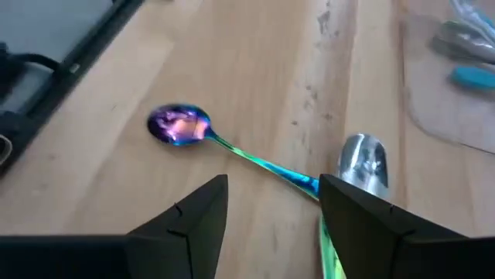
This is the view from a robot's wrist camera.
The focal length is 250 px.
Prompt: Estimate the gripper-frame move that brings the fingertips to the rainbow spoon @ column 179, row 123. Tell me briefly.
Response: Shift 2.0 inches left, 0.5 inches up and 1.8 inches forward.

